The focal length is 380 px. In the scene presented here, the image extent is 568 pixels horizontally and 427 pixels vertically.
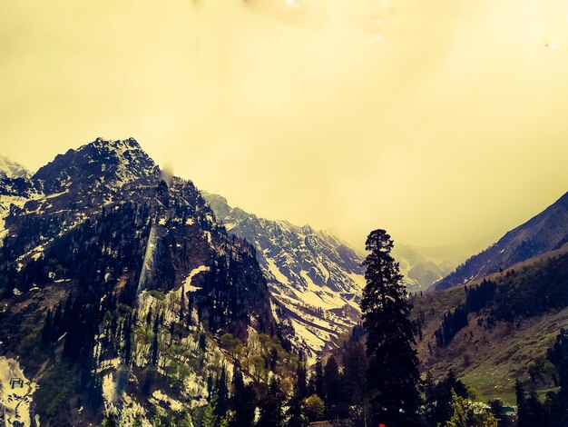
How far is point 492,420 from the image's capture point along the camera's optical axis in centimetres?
4203

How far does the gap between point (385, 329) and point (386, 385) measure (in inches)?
229

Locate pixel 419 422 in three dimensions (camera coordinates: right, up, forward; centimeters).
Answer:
(1407, -2160, 3981)

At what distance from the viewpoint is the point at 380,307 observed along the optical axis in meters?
44.9

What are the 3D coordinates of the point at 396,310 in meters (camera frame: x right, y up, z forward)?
(12.67, -10.93, 43.41)

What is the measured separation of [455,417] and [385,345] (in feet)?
38.2

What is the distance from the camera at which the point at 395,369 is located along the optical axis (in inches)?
1630

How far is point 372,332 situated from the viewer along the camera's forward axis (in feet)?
143

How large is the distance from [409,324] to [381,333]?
10.8ft

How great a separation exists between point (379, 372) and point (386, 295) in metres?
8.46

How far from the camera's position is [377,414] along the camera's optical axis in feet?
139

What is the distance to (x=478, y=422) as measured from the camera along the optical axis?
60.0 metres

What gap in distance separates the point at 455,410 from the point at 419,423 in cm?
1054

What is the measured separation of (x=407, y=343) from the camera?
42500mm

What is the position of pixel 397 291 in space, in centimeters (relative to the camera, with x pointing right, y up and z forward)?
(1332, -907, 4488)

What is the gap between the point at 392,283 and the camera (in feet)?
149

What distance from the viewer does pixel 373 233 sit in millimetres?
47969
